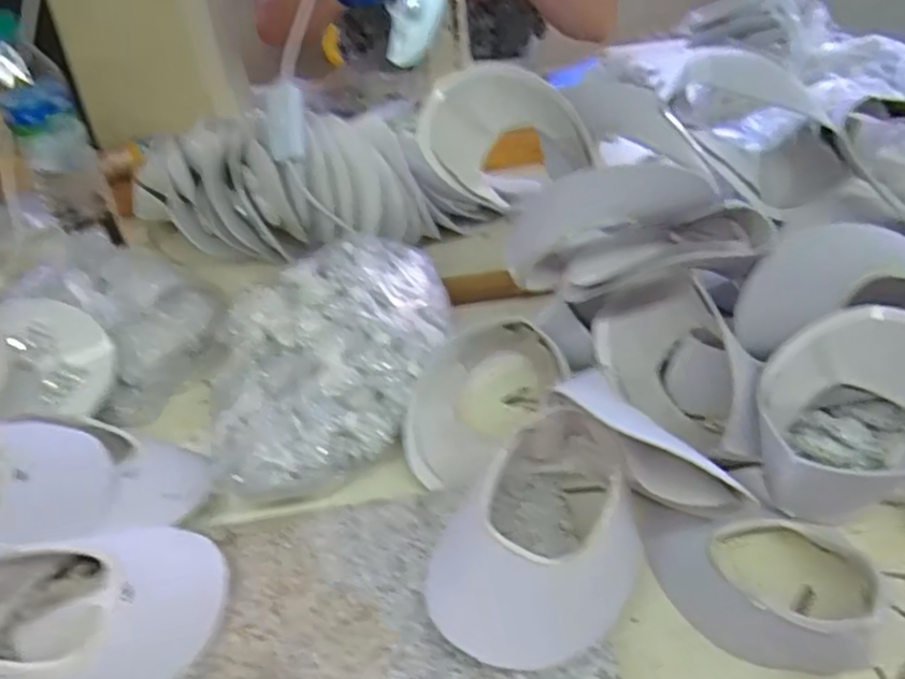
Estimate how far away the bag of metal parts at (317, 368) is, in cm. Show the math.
Edge pixels: (337, 240), (337, 488)
Actual span ≈ 18.6 cm
Span in the image = 488 - 240 = 248 px
Focal length ≈ 750 px
Distance from the camera = focal length · actual span / span in the image = 750 · 18.6 / 248 = 56.3 cm
